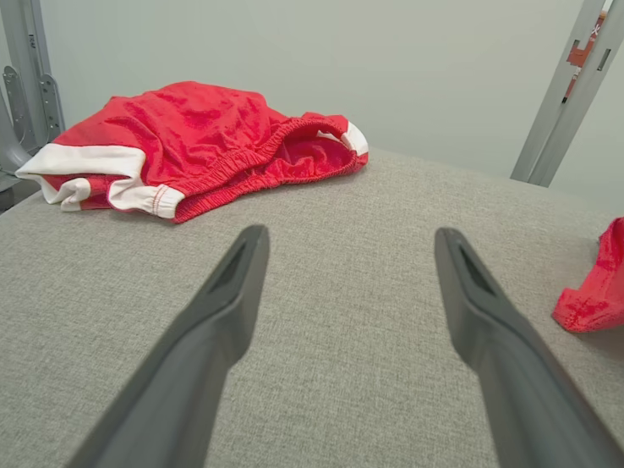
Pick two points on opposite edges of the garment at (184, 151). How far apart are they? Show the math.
Actual size ≈ 27.0 cm
Opposite edges: (40, 184), (341, 116)
Apparent size = √((341 − 40)² + (184 − 116)²) = 309 px
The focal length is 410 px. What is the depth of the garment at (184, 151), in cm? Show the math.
Distance from the camera = focal length × actual size / apparent size = 410 × 27.0 / 309 = 35.8 cm
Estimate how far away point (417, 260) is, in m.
0.302
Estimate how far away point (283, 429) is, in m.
0.193
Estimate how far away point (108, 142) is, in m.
0.312
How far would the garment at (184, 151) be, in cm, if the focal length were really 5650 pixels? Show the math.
Distance from the camera = focal length × actual size / apparent size = 5650 × 27.0 / 309 = 493.7 cm
